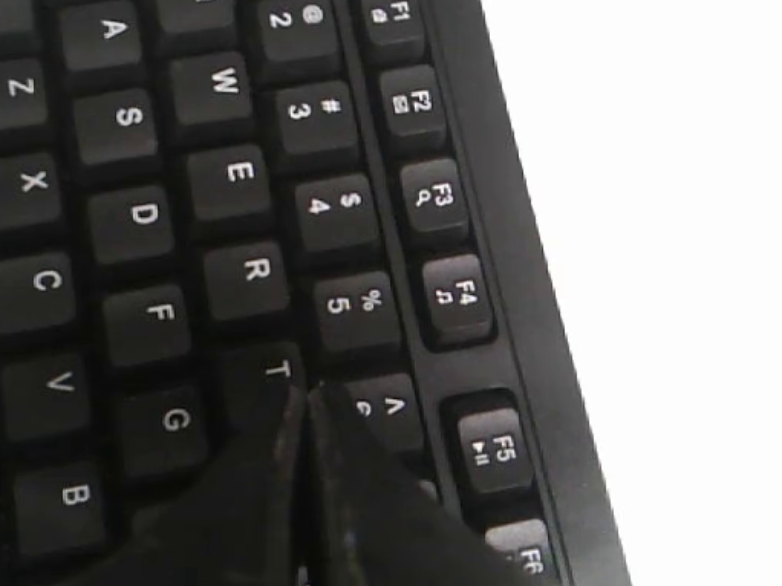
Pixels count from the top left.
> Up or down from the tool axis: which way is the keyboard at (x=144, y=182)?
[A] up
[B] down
A
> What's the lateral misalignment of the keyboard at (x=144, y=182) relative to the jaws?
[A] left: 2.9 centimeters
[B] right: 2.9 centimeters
A
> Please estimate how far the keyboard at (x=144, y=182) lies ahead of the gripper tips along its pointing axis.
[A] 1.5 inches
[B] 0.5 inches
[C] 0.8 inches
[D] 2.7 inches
A
